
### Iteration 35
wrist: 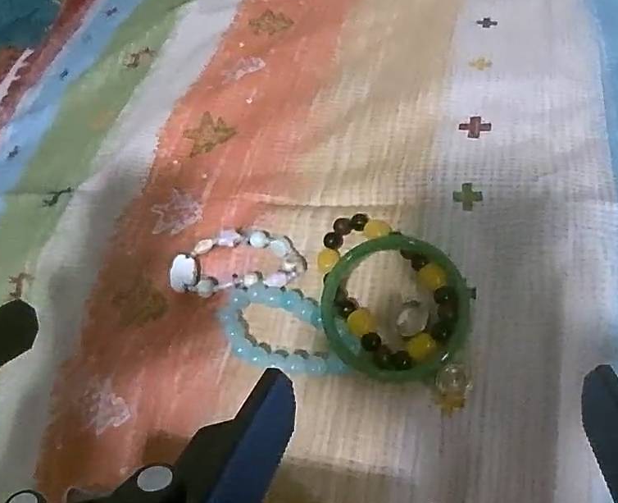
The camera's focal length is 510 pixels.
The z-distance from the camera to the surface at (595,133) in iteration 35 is 0.257 m.

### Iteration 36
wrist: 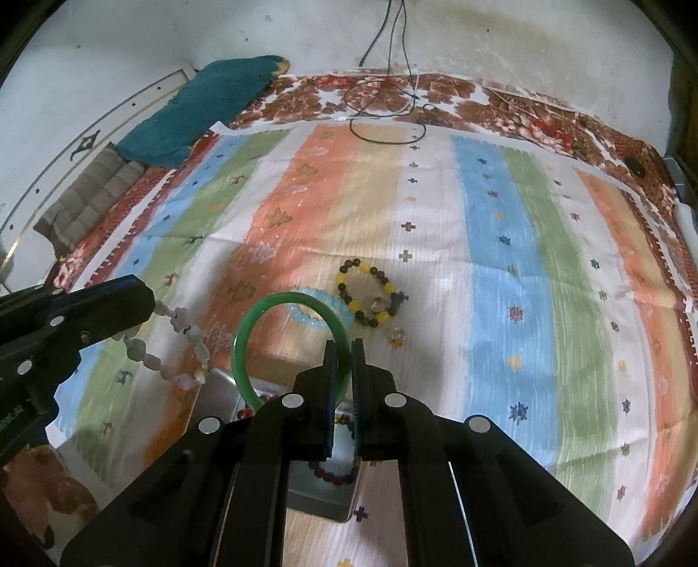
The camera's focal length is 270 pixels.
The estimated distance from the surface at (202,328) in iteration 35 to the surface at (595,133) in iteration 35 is 0.254 m.
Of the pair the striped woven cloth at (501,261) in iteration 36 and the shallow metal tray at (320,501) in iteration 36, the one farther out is the striped woven cloth.
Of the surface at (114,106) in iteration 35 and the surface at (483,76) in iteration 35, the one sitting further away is the surface at (114,106) in iteration 35.
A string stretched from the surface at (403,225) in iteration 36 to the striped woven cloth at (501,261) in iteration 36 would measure 0.139 m.
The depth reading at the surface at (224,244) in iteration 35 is 0.299 m.
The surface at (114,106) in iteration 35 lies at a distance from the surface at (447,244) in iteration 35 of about 0.326 m.
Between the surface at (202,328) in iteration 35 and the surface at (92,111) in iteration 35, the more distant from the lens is the surface at (92,111) in iteration 35.
